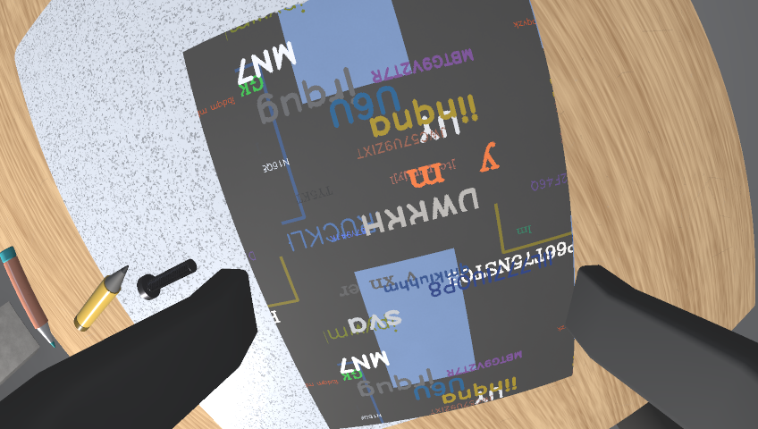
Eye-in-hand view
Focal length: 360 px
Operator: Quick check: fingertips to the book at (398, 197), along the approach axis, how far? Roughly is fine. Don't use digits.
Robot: Two inches.
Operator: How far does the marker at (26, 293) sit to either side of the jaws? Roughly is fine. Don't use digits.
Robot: Twelve inches left.
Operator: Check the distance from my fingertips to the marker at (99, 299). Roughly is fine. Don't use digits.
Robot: Eight inches.
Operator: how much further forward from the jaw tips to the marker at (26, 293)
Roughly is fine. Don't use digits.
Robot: Three inches.
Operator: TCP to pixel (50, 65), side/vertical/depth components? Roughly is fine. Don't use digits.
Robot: Nine inches left, four inches up, three inches forward.
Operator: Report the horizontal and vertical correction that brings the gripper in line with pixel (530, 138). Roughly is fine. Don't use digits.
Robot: Two inches right, two inches up.
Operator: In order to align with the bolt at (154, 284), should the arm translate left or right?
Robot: Left.
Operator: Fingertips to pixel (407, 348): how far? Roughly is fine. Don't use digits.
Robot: Three inches.
